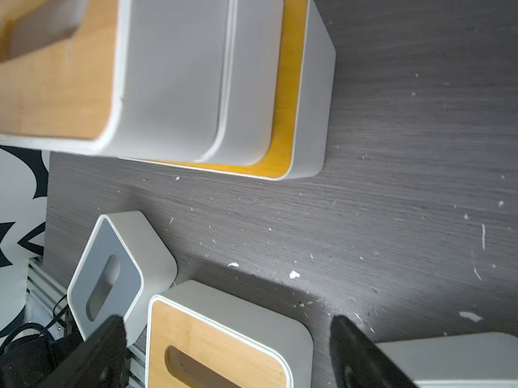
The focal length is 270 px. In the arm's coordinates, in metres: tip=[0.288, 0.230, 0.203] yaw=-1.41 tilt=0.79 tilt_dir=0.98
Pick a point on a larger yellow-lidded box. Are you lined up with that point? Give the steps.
Larger yellow-lidded box: at (292, 71)
Spot straight below the gripper: (352, 243)
Error right in the picture ~ -0.016 m
Error up in the picture ~ 0.121 m
Picture right, in the arm's axes = (cos(yaw), sin(yaw)) = (cos(-1.41), sin(-1.41)) = (0.160, -0.987)
Picture up, in the arm's axes = (-sin(yaw), cos(yaw)) = (0.987, 0.160)
Move = error right * picture right + error up * picture up = -0.016 * (0.160, -0.987) + 0.121 * (0.987, 0.160) = (0.117, 0.035) m
Goal = tip + move = (0.288, 0.230) + (0.117, 0.035) = (0.405, 0.265) m
Length of the move = sqrt(0.117**2 + 0.035**2) = 0.122 m
Lined up (within 0.02 m)? 0.122 >= 0.02, so no
